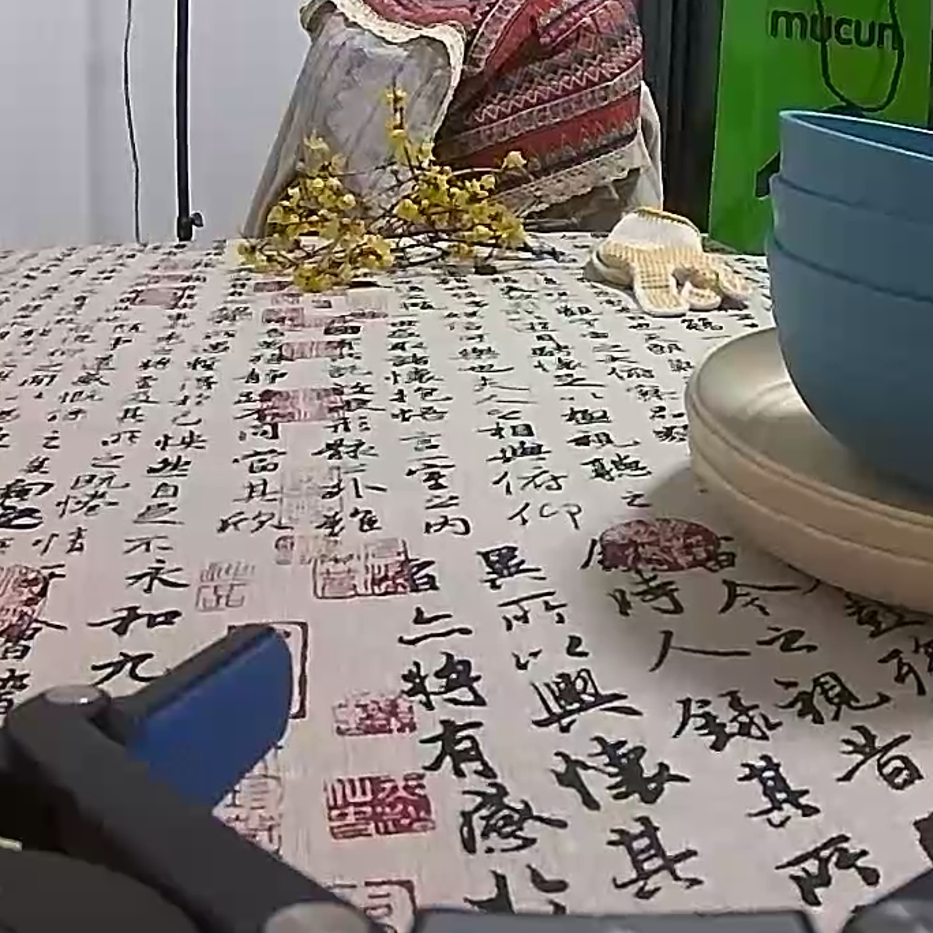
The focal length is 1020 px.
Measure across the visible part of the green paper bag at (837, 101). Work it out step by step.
Physical size ~ 19.6 cm
Endpoints: (716, 93), (930, 108)
Size in pixels = sqrt((930 - 716)**2 + (108 - 93)**2) = 215 px
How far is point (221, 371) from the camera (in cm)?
49.5
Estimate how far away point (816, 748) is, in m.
0.237
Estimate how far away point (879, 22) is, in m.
0.846
